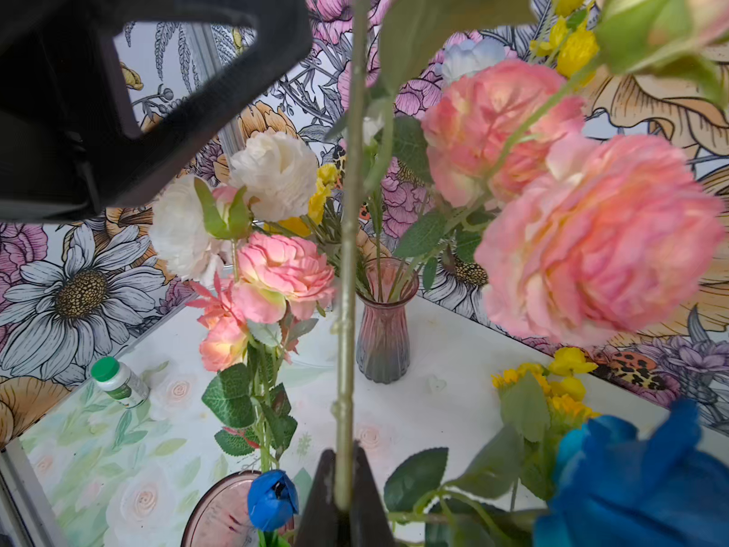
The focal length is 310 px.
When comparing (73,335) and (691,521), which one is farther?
(73,335)

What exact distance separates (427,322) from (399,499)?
527mm

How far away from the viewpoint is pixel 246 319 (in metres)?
0.188

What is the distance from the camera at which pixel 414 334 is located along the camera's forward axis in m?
0.652

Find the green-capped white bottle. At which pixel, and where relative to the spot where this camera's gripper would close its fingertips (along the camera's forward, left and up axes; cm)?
(120, 381), offset (39.8, 41.7, -12.1)

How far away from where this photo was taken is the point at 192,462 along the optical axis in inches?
18.76

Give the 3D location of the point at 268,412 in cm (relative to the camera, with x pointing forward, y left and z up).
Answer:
(22.9, 7.5, -10.1)

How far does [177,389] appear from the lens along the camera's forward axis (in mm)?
564

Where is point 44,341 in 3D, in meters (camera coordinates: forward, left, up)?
(0.537, 0.618, -0.122)

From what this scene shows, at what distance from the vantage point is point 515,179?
14.8 cm

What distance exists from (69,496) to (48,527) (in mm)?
39

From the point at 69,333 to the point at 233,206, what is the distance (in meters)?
0.663

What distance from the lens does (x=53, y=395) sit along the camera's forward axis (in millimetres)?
569

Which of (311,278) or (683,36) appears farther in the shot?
(311,278)

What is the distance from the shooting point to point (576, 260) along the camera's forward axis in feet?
0.352

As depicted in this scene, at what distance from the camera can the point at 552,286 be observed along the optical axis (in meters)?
0.111

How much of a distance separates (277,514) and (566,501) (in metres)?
0.185

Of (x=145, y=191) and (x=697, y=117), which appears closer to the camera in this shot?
(x=145, y=191)
